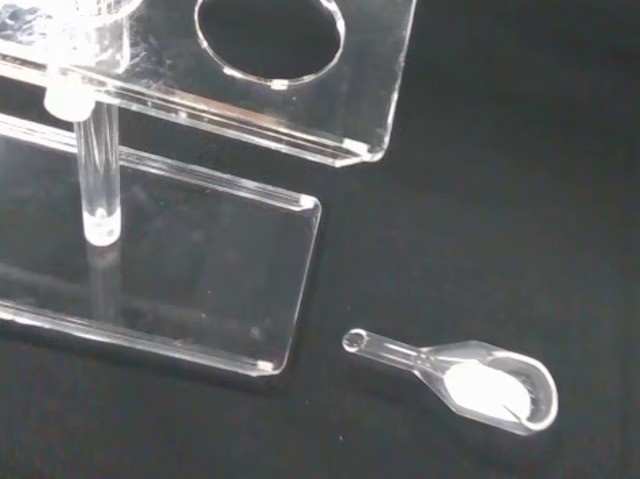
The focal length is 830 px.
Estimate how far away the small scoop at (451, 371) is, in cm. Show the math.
True span ≈ 10.9 cm
Endpoints: (343, 336), (558, 407)
Span in pixels = √((558 − 343)² + (407 − 336)²) = 226 px
Depth = focal length × true span / span in pixels = 830 × 10.9 / 226 = 40.0 cm
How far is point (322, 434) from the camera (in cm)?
38.3
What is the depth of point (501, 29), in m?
0.540
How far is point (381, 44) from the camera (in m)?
0.261
